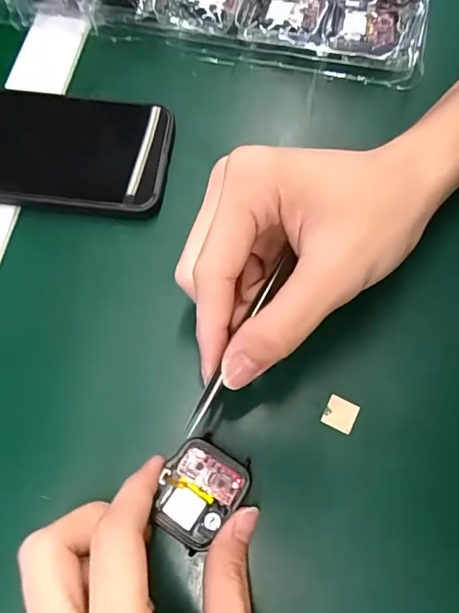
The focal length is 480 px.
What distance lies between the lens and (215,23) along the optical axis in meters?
0.318

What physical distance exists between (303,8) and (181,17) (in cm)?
8.1

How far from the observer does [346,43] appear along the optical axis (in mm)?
309

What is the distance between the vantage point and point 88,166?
28.7 centimetres

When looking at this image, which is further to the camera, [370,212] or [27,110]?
[27,110]

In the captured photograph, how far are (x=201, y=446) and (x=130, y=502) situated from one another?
4.5cm

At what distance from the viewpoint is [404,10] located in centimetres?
31.9

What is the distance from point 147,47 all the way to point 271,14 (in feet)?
0.280

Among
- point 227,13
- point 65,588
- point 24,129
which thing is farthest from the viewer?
point 227,13

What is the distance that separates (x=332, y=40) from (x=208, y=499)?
0.914ft

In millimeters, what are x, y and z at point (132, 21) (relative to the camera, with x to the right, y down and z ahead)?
(-64, -187, 328)

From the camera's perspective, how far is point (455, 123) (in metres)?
0.241

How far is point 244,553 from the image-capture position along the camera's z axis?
20.6cm

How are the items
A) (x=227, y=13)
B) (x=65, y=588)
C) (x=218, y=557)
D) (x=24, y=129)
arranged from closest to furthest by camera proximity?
1. (x=65, y=588)
2. (x=218, y=557)
3. (x=24, y=129)
4. (x=227, y=13)

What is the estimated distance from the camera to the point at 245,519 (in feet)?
0.701

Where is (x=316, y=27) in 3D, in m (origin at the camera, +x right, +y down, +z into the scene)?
(0.054, -0.173, 0.310)

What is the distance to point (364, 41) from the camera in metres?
0.314

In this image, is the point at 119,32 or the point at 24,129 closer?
the point at 24,129

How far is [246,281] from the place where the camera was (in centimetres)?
23.8

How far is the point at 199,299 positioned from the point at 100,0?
0.838 feet

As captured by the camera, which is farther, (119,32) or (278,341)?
(119,32)

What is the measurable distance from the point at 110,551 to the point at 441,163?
22.0cm

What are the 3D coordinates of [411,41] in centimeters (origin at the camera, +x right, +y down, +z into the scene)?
(11.7, -16.8, 31.8)
